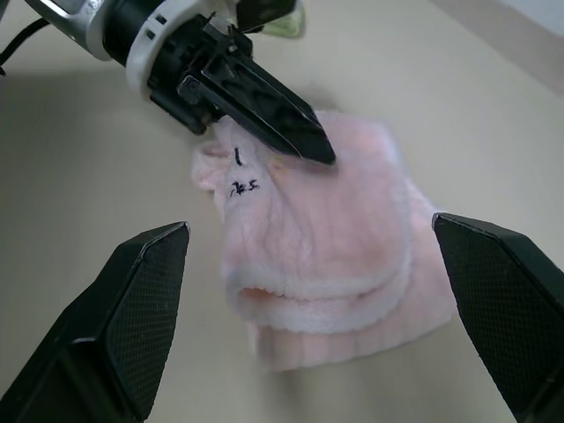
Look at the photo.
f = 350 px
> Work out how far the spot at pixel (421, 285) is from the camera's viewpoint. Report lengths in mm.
188 mm
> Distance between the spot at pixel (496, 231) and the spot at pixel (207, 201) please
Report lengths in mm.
157 mm
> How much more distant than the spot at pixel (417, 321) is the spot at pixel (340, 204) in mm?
30 mm
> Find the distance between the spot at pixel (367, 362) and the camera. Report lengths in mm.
162 mm
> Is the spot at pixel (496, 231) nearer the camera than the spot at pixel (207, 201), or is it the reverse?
the spot at pixel (496, 231)
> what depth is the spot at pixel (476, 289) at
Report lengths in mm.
81 mm
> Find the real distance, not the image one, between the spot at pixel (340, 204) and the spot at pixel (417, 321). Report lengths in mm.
76 mm
